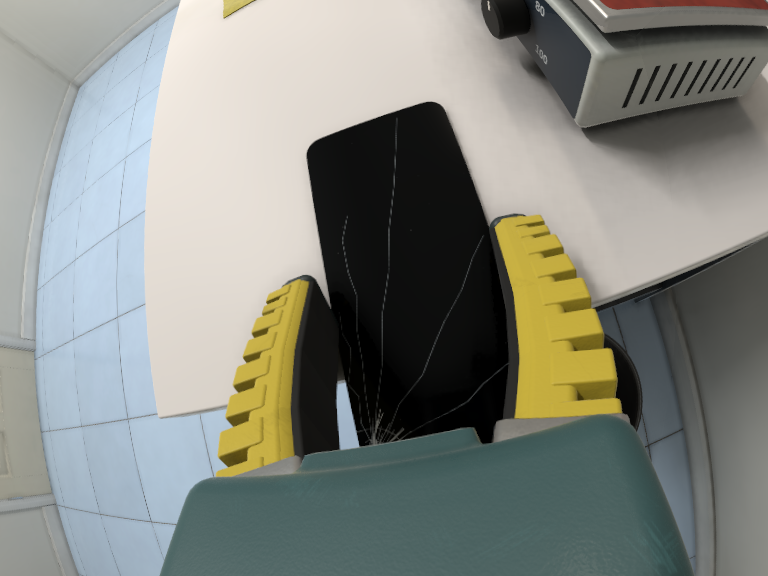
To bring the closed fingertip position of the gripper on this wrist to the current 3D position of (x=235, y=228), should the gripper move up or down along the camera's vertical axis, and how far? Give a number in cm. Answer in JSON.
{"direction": "up", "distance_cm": 3.0}

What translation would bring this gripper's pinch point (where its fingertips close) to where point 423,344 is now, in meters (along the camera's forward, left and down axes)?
(0.004, -0.006, 0.024)

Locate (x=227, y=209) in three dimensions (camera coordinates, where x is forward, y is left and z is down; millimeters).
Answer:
(188, 86, -43)

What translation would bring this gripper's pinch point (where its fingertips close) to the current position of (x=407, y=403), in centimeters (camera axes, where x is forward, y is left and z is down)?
(0.1, 0.0, 4.7)

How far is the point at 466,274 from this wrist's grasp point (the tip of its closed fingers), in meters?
0.024

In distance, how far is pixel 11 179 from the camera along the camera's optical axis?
4.521ft

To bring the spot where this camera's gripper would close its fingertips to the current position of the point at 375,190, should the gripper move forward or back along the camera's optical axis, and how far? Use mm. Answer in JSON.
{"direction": "forward", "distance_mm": 23}

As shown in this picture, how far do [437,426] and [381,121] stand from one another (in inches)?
5.58

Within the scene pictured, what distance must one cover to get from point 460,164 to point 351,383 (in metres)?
0.105

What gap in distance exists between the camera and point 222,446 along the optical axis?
0.077 metres

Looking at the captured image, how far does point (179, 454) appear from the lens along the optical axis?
101.5cm

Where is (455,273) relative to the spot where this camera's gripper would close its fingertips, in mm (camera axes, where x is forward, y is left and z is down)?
(6, -19, -4)

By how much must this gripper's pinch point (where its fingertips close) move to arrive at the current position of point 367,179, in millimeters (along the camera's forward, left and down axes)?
(26, 17, -48)

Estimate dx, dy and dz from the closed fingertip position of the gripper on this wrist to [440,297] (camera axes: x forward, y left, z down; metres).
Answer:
(0.006, -0.013, 0.005)

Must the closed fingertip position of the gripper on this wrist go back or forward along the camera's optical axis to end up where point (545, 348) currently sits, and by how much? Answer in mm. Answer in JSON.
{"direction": "back", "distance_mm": 69}

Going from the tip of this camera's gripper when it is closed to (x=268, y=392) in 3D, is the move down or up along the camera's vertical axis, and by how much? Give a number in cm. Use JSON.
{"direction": "down", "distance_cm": 2.8}

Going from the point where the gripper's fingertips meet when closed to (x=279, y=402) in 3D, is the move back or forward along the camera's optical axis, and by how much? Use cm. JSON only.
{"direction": "back", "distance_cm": 5.4}

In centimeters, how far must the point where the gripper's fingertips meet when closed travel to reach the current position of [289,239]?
6.7

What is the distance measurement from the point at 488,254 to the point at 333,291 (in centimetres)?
6.7

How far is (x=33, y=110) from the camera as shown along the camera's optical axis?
1533mm
